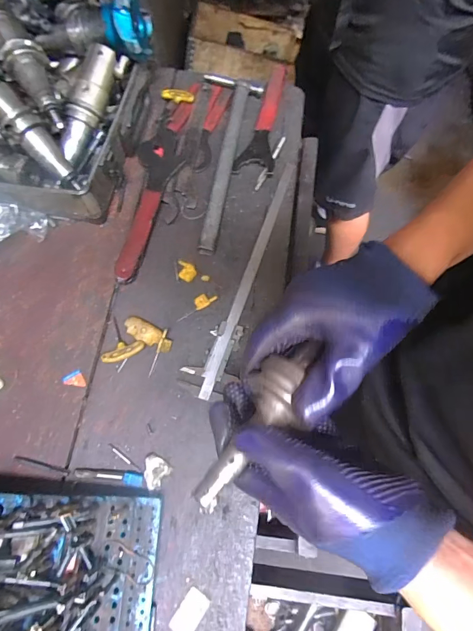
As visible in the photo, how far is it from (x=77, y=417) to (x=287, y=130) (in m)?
0.554

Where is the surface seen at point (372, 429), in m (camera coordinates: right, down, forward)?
(0.136, 0.113, 0.378)

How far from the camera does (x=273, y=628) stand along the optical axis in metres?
0.531

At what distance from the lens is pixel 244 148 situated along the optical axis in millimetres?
623

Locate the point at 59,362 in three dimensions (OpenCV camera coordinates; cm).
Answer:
(-23.7, 6.3, 50.8)

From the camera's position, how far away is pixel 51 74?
535 millimetres

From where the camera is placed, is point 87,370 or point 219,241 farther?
point 219,241

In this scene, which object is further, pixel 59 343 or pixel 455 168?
pixel 455 168

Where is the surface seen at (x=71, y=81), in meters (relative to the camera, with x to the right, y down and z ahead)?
(-0.240, -0.340, 0.554)

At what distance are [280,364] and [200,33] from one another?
4.780 ft

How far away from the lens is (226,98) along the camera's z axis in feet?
2.147

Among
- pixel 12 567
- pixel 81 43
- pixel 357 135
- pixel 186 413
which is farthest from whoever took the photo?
pixel 357 135

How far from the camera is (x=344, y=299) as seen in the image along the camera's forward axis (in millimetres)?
260

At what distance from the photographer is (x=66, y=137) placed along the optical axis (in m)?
0.529

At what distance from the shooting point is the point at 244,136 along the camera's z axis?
633 millimetres

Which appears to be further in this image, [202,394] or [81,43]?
[81,43]

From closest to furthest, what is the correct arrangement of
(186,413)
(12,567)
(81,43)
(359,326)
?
1. (359,326)
2. (12,567)
3. (186,413)
4. (81,43)

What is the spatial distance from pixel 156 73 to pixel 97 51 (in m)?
0.149

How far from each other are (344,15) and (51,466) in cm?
83.4

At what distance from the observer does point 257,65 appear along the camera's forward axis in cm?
119.4

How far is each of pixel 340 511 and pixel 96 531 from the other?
1.040 ft

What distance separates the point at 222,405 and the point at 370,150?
2.276ft

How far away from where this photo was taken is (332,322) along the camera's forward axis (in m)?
0.261
